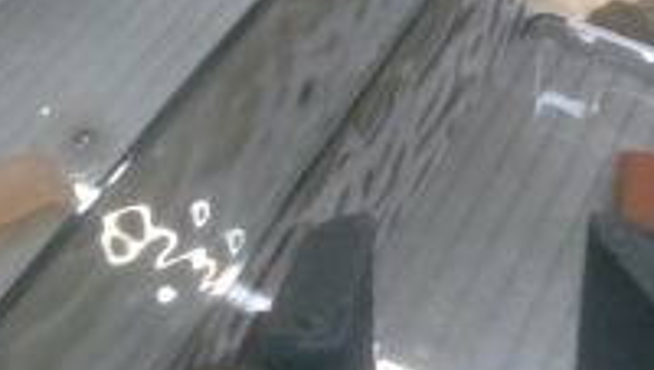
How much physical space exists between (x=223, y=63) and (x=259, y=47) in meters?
0.013

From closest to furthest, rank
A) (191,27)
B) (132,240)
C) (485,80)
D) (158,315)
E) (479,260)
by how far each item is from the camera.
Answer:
(132,240)
(158,315)
(479,260)
(485,80)
(191,27)

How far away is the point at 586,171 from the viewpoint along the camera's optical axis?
0.223 m

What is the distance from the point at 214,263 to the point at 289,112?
0.047 metres

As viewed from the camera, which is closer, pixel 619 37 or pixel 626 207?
pixel 626 207

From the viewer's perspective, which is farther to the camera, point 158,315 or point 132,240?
point 158,315

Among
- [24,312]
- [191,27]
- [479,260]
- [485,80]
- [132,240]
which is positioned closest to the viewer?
[24,312]

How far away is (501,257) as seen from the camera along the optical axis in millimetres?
212

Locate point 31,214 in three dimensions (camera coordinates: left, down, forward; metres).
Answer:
(0.094, 0.010, 0.243)

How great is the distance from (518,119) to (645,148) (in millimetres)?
43

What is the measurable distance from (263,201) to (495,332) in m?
0.078

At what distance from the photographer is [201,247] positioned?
19.5 cm

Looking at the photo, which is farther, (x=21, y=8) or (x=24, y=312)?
(x=21, y=8)

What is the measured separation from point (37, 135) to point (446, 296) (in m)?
0.152

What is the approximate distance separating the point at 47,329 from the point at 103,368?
0.029 meters

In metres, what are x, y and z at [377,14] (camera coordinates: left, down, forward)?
(-0.017, -0.053, 0.227)

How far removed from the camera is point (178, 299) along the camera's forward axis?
0.197 m

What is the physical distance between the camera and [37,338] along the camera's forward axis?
15.3 centimetres

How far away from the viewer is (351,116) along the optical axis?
6.38 inches

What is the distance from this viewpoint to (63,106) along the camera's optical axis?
0.865 ft

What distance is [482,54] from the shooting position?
231mm

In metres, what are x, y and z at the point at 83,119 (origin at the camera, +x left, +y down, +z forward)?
(0.083, -0.022, 0.260)

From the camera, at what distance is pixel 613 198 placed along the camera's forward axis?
21.7 centimetres
